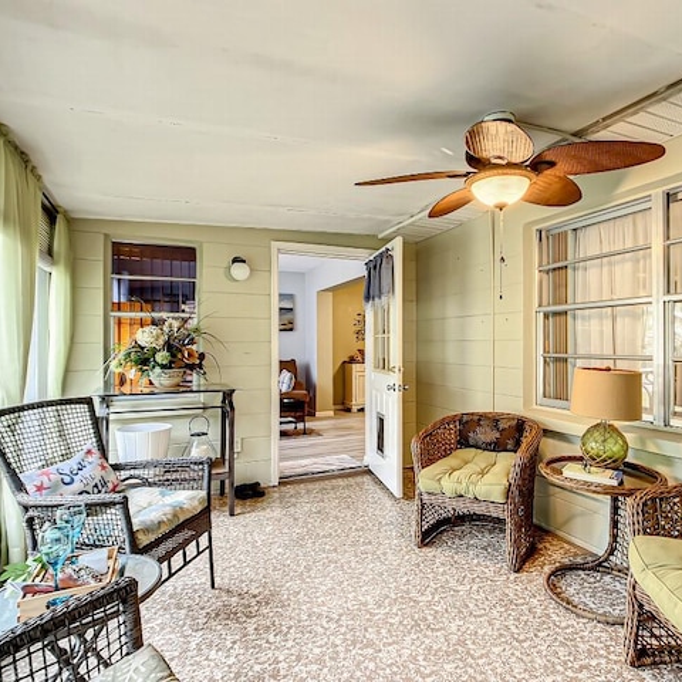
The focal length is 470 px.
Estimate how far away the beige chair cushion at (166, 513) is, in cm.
227.9
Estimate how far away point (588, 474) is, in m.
2.348
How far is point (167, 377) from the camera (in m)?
3.529
